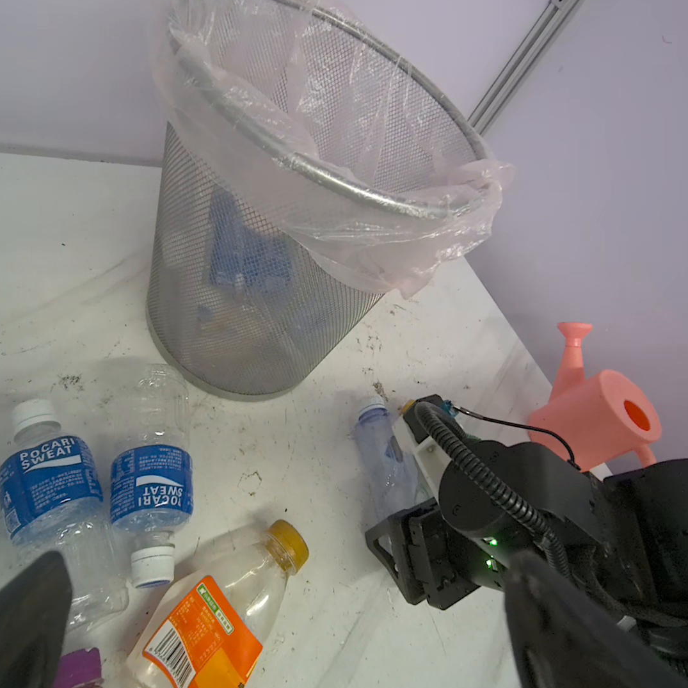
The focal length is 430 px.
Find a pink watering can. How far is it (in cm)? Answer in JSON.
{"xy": [600, 411], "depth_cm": 53.7}
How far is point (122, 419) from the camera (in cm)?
40.9
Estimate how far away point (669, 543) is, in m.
0.23
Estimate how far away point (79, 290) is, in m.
0.47
